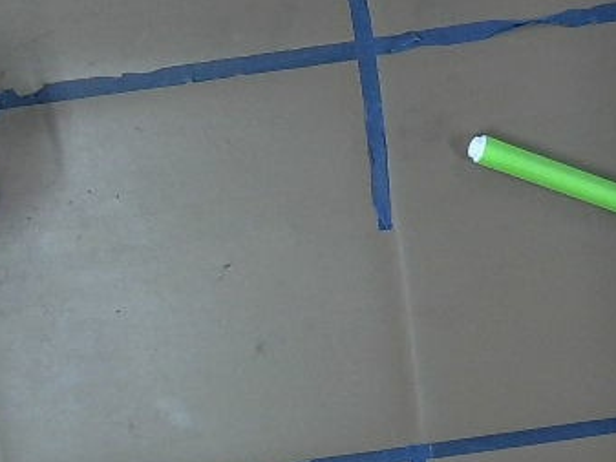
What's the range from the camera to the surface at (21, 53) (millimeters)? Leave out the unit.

462

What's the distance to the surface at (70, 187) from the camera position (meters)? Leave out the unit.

0.479

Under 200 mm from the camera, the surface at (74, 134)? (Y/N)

N

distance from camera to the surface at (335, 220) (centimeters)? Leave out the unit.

47.6

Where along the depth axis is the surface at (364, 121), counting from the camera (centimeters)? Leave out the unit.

46.2

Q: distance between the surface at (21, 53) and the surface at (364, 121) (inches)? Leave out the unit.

7.4

